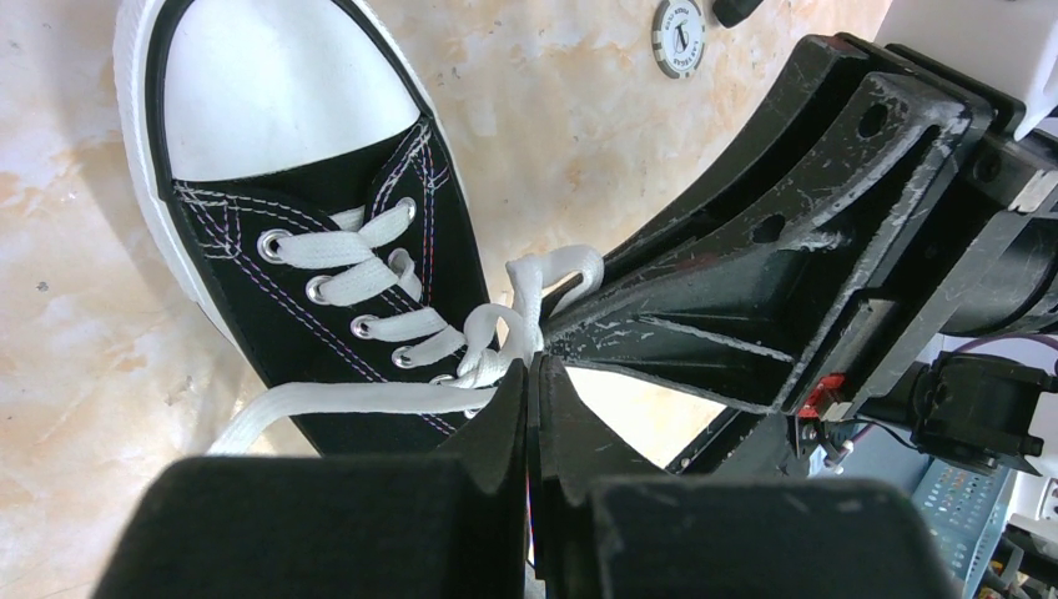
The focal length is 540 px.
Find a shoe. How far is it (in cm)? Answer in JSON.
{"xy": [298, 192], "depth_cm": 14.0}
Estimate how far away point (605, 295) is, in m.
0.166
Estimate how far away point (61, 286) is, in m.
0.144
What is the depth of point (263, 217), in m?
0.135
